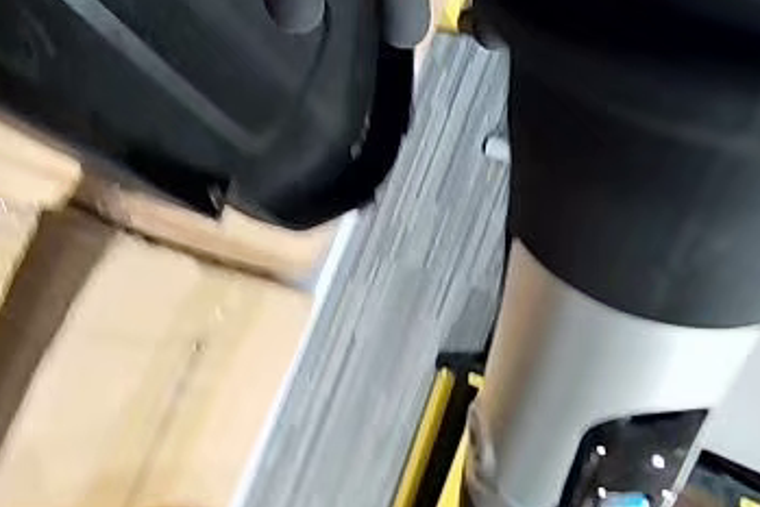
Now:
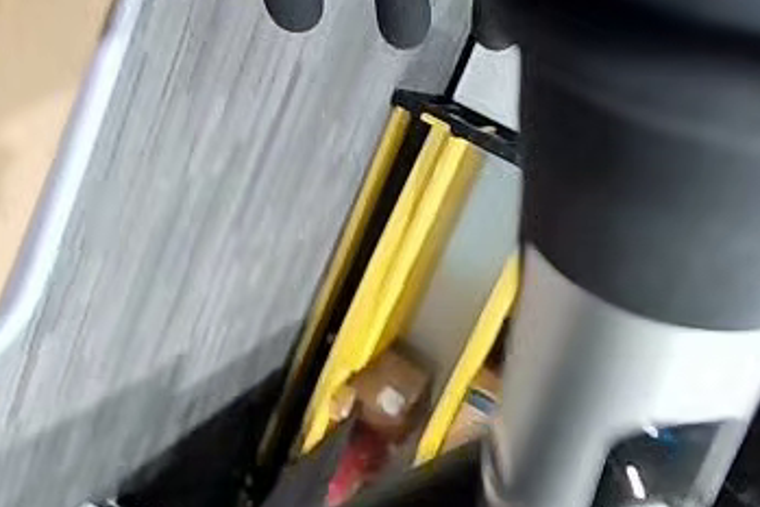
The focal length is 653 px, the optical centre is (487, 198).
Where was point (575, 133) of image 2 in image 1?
on the gripper
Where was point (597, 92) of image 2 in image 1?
on the gripper
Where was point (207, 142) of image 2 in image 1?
[267, 434]
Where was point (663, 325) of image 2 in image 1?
on the gripper
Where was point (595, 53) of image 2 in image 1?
on the gripper
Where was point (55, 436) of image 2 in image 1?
out of view
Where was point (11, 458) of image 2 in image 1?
out of view
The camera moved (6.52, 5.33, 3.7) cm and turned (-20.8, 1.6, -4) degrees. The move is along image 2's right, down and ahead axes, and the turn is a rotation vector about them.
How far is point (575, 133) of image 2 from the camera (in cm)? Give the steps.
Same point in image 1: it moves with the camera, so can't triangulate
Depth ≈ 6.8 cm
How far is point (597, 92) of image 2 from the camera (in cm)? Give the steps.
Same point in image 1: it moves with the camera, so can't triangulate
Depth ≈ 6.6 cm
